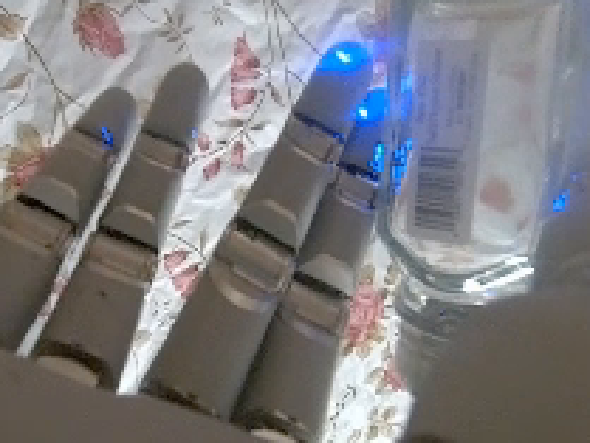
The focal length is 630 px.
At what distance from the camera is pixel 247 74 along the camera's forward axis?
0.548m

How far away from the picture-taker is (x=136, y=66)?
1.645ft

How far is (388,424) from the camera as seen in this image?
0.722 metres

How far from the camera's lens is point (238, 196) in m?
0.574

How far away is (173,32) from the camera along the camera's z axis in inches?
20.01

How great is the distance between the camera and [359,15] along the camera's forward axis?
0.586 metres

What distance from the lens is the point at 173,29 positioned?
19.99 inches

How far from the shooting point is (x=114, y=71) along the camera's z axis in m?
0.495
